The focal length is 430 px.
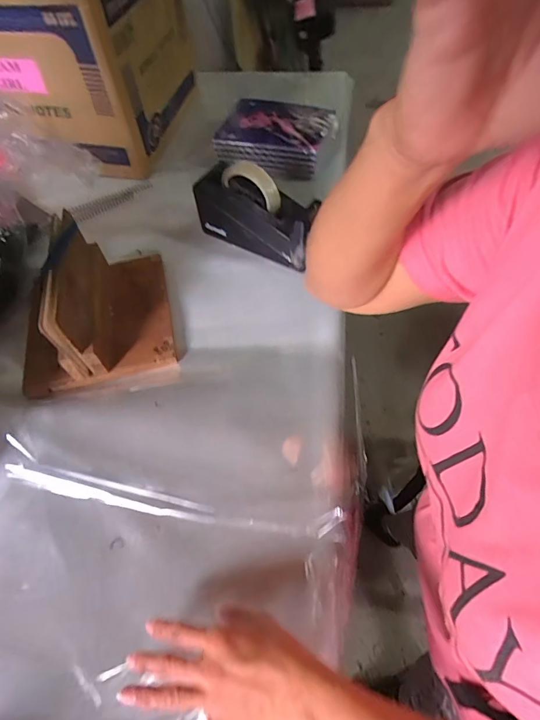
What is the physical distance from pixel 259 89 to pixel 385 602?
1310mm

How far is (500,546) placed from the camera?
220 mm

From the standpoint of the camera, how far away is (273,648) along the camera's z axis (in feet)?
1.090

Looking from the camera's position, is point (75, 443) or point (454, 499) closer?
point (454, 499)

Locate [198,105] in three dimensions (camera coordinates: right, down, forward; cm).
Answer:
(-15.3, -54.4, 91.4)

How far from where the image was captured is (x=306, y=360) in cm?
56.9

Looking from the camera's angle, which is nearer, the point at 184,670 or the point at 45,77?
the point at 184,670

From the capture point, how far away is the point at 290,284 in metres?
0.635

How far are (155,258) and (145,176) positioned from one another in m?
0.253

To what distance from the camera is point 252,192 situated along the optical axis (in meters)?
0.621

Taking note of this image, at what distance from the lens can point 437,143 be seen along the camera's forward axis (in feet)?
0.539

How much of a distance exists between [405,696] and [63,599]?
20.61 inches

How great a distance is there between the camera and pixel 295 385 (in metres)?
0.553

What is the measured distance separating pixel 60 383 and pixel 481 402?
19.73 inches

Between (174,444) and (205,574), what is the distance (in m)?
0.148

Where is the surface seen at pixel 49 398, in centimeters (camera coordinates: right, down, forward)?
(-28.5, 5.0, 55.5)

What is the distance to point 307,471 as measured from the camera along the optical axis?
1.618 feet

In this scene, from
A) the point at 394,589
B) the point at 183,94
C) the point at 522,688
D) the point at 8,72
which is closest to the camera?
the point at 522,688

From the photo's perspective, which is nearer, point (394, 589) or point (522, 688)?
point (522, 688)

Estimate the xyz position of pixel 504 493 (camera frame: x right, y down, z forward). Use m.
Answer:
(0.124, 0.071, 0.226)

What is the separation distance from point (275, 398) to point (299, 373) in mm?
47

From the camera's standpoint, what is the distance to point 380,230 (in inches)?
9.61

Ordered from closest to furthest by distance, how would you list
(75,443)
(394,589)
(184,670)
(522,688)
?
1. (522,688)
2. (184,670)
3. (75,443)
4. (394,589)
